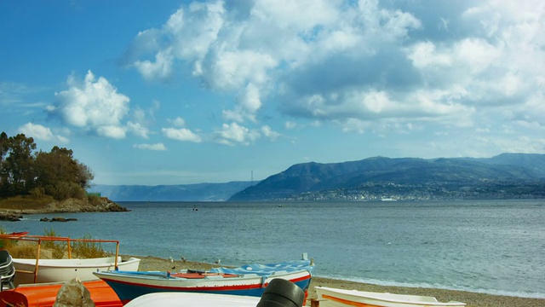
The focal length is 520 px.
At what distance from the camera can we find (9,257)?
447 inches

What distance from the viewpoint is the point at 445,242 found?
45656 mm

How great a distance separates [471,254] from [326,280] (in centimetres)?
1722

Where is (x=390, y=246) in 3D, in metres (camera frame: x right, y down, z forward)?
(9.39, 7.43, 41.78)

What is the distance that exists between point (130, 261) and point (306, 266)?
5.19m

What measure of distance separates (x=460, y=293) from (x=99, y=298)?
14761 millimetres

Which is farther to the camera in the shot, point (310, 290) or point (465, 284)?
point (465, 284)

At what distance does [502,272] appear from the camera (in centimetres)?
2784

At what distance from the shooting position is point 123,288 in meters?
11.1

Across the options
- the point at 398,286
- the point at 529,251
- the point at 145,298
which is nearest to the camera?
the point at 145,298

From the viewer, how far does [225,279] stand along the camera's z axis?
11594 millimetres

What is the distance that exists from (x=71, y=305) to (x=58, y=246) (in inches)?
602

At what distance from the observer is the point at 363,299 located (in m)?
9.99

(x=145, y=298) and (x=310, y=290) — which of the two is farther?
(x=310, y=290)

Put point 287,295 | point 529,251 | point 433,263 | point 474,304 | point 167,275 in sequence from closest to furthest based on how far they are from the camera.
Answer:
1. point 287,295
2. point 167,275
3. point 474,304
4. point 433,263
5. point 529,251

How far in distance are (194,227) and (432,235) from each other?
31.4 meters

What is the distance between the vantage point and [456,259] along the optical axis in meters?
33.5

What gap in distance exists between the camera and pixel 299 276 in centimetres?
1295

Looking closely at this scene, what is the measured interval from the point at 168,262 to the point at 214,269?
52.2 feet

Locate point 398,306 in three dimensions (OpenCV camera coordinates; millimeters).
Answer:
(2388, 2887, 9906)

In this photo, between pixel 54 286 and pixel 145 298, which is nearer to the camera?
pixel 145 298

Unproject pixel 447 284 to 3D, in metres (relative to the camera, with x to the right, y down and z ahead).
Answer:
(8.00, 5.98, 23.98)

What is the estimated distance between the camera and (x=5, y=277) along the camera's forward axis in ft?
36.2
